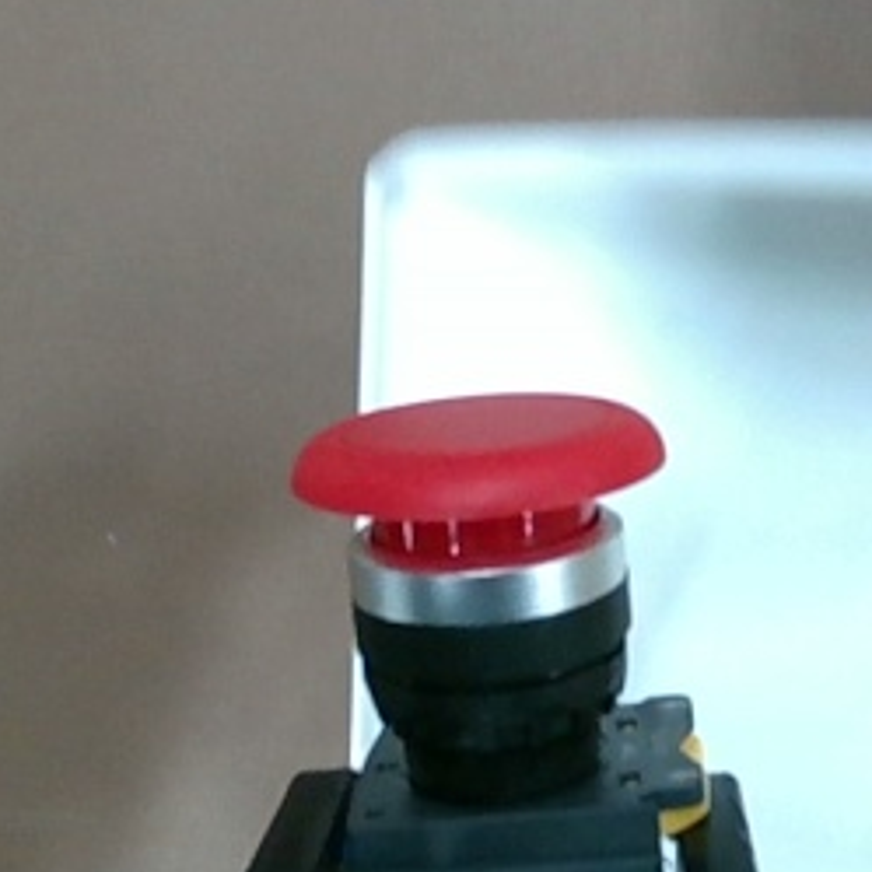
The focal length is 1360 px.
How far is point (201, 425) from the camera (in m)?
0.389
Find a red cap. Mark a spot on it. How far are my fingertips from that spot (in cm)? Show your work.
Where the fingertips would meet: at (514, 842), depth ≈ 16.4 cm
Red cap: at (478, 457), depth ≈ 14.0 cm
Ahead = object depth - fingertip depth = 14.0 - 16.4 = -2.4 cm
Right of the fingertips ≈ -0.2 cm
Down from the fingertips ≈ -4.9 cm
Straight-line distance = √(ahead² + right² + down²) = √((-2.4)² + (-0.2)² + (-4.9)²) = 5.5 cm
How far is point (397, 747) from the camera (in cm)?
15.5
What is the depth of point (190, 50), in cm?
37.6
